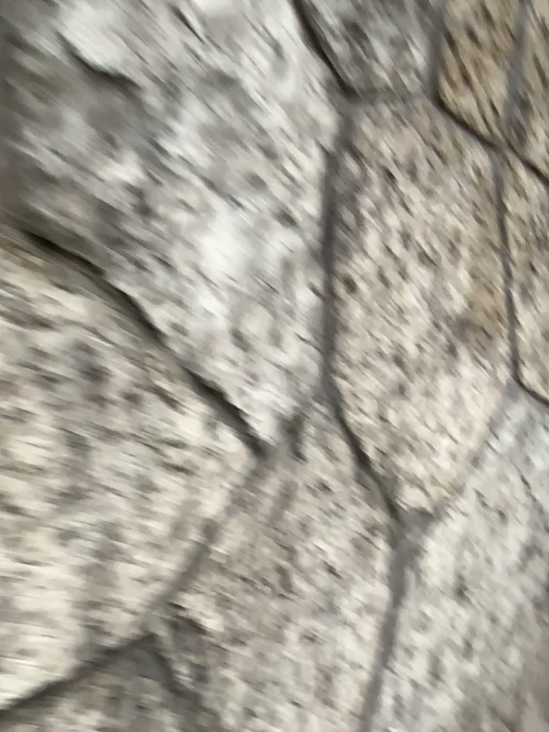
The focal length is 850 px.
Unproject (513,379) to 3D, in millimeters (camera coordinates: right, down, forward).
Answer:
(392, 21, 1399)

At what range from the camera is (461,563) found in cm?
134

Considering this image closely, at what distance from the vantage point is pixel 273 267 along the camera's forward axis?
90cm

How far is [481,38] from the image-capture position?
3.89 feet

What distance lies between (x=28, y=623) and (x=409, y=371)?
0.61 metres

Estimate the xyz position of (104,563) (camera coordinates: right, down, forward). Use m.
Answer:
(-0.15, 0.18, 0.78)

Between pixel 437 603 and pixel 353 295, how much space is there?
554mm

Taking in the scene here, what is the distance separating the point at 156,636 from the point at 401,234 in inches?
22.4

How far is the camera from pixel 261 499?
93 centimetres

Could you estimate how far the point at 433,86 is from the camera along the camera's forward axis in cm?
110

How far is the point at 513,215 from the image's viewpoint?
132cm

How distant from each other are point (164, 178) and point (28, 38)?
0.57 feet

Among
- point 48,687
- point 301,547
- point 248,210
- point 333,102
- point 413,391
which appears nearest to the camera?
point 48,687

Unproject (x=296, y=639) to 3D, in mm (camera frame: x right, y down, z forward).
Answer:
(27, 325, 1027)

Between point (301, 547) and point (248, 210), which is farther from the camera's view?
point (301, 547)

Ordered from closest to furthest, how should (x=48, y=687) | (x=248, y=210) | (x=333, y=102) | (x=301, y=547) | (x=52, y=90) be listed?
(x=52, y=90) → (x=48, y=687) → (x=248, y=210) → (x=333, y=102) → (x=301, y=547)

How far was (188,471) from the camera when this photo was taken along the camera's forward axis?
2.77 ft

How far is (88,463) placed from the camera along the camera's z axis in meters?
0.75

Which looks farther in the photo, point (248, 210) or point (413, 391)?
point (413, 391)

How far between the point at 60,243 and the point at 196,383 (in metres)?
0.21

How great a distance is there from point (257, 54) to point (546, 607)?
122 cm

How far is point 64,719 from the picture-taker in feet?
2.54
